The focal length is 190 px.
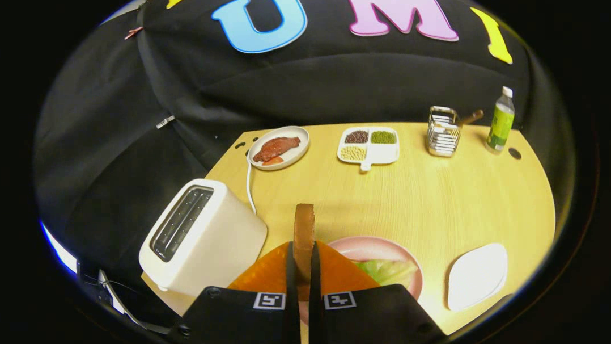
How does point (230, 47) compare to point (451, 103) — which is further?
point (230, 47)

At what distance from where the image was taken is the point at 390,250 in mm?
255

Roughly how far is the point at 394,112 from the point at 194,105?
0.882m

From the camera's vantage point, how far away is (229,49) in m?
0.504

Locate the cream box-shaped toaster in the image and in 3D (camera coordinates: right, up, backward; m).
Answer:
[204,236], at (-0.131, -0.096, -0.201)

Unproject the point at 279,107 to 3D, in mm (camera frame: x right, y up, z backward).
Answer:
(-100, 284, -673)

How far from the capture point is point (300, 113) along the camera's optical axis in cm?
67.4

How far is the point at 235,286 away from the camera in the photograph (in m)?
0.074

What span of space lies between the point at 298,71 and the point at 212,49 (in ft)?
1.264

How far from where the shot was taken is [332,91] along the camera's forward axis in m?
0.571

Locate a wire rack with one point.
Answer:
(442, 131)

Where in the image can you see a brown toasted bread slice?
(304, 231)

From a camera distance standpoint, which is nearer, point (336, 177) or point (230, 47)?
point (336, 177)

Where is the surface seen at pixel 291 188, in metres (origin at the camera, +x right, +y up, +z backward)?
(-0.034, -0.046, -0.455)

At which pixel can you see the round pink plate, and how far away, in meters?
[368, 247], 0.273 meters

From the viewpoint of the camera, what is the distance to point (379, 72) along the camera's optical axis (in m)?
0.470

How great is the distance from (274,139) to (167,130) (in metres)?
0.614

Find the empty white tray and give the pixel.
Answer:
[476,276]

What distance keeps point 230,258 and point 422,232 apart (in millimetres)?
330

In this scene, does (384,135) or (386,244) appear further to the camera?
(384,135)

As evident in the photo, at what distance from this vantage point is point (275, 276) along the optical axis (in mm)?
88

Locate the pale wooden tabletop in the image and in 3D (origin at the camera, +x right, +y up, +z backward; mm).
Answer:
[436,202], at (266, -73, -305)

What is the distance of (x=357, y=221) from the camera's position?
33.6 centimetres
